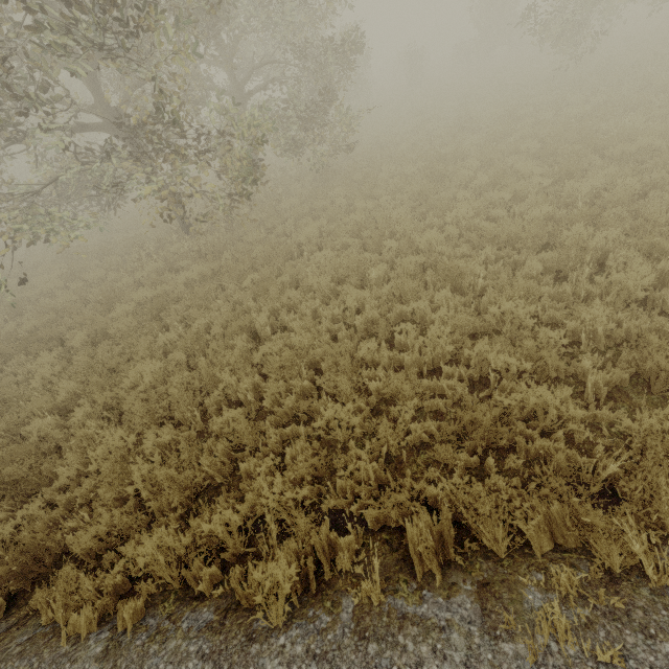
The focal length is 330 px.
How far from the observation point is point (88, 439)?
17.4ft

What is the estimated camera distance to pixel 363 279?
7.49 m

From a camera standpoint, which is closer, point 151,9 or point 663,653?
point 663,653

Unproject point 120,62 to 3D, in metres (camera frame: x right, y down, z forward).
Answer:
(-3.94, -5.02, 6.17)

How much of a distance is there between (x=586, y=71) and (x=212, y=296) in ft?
67.1

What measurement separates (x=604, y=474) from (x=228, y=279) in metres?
8.22

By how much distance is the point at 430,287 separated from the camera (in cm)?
654

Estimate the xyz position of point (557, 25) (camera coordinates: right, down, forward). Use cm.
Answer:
(947, -1311, 1420)

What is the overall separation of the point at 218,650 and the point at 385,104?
28.7 meters

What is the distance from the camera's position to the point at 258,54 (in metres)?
16.2

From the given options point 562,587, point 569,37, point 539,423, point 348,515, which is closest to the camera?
point 562,587

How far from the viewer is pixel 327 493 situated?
4.14m

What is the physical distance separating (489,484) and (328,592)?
6.34ft

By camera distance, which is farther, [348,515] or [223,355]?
[223,355]

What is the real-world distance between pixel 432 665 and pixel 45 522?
17.1 ft

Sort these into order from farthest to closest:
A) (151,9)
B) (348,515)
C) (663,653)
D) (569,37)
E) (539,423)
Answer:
(569,37), (151,9), (539,423), (348,515), (663,653)

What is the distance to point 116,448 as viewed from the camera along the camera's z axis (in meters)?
4.98

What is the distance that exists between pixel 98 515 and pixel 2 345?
747cm

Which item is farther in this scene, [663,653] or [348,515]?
[348,515]

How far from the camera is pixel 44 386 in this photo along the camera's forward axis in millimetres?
7957

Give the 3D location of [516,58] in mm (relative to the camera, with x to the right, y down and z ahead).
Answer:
(13531, -20509, 24812)

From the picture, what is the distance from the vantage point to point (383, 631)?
8.84 feet

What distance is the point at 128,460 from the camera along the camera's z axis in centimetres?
510
